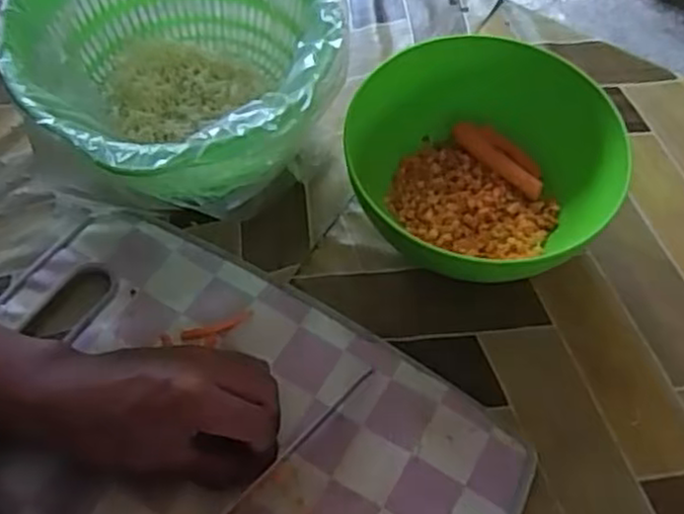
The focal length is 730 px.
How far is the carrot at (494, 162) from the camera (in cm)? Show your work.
Edges: (454, 126), (542, 196)
Actual size ≈ 8.4 cm
Apparent size = √((542 - 454)² + (196 - 126)²) = 112 px
Distance = focal length · actual size / apparent size = 730 · 8.4 / 112 = 54.8 cm
